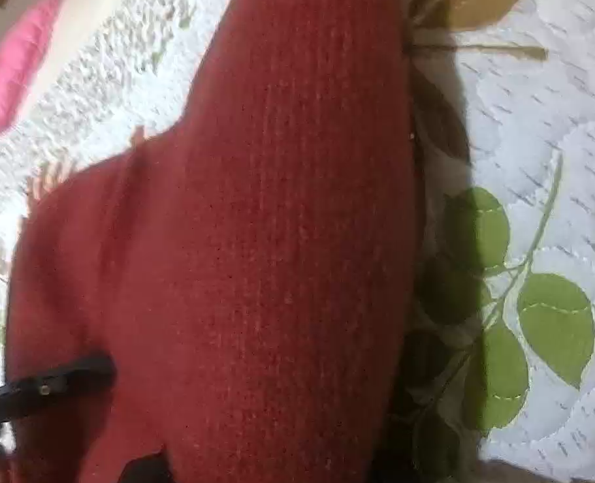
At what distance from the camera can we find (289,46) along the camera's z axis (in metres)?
0.10

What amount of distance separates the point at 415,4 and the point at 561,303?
0.10m

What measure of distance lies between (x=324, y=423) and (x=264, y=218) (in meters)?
0.05

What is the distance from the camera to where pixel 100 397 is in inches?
6.46

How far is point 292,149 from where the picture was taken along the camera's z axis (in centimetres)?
9.7

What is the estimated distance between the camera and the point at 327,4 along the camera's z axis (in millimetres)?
104

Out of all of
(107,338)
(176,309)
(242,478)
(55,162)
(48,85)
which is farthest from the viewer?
(48,85)

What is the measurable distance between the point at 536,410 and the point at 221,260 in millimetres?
92

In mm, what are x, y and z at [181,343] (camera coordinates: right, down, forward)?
(-31, 27, 102)

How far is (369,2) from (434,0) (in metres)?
0.03

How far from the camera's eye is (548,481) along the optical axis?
7.9 centimetres

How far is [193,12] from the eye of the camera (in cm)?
21.9

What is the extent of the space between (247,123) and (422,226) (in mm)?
56

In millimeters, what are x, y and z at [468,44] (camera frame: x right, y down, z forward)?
(53, -63, 105)

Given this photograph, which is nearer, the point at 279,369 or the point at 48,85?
the point at 279,369

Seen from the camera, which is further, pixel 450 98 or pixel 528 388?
pixel 450 98

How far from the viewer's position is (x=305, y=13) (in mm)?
103

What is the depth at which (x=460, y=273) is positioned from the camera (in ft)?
0.34

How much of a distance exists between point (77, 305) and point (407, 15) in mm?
200

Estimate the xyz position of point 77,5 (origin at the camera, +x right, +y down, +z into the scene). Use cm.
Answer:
(-41.7, -50.5, 61.7)

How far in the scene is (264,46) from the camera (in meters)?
0.10

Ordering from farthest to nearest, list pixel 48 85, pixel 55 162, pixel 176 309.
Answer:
pixel 48 85
pixel 55 162
pixel 176 309
